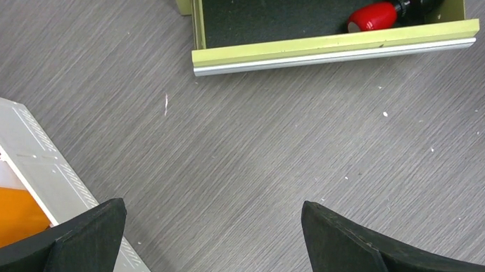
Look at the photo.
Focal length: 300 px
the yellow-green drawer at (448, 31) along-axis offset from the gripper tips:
0.166 m
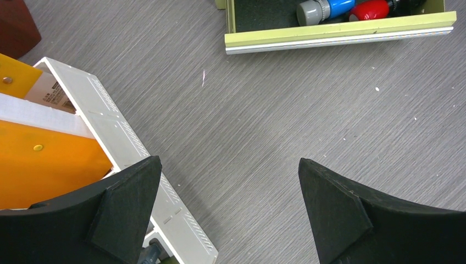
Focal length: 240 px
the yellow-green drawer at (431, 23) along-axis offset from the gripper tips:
0.161 m
